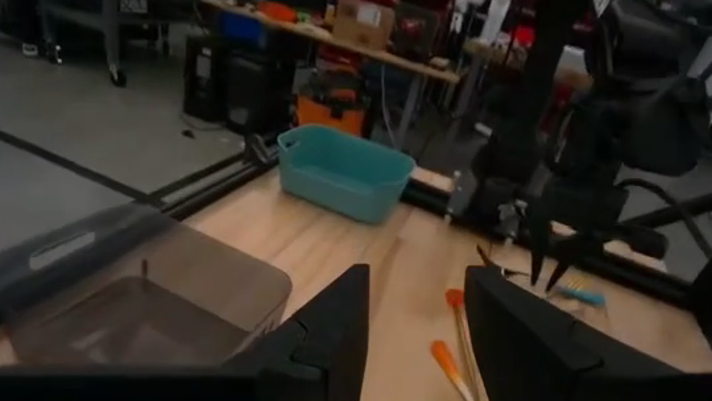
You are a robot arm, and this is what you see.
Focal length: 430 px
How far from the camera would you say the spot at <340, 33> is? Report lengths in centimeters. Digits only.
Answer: 263.8
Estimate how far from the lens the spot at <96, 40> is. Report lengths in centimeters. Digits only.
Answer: 346.3
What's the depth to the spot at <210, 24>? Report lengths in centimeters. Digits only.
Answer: 340.2
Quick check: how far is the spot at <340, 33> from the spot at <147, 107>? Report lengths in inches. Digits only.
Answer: 55.0
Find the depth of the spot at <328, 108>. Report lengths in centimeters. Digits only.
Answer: 253.3
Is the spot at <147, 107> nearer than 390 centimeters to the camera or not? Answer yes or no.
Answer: yes
